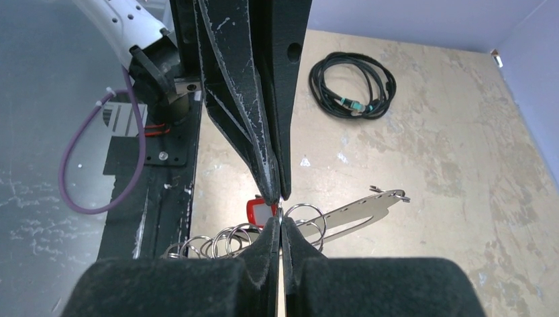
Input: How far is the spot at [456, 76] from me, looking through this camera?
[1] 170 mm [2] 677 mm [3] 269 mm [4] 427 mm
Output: 2
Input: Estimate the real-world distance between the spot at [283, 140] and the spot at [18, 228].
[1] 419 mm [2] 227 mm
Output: 1
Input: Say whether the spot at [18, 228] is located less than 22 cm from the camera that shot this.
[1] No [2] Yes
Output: 1
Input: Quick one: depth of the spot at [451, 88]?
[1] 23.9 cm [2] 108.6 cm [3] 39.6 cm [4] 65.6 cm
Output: 4
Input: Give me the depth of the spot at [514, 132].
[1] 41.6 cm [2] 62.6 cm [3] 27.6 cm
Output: 2
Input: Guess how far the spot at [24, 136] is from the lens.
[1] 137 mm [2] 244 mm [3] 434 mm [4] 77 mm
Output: 3
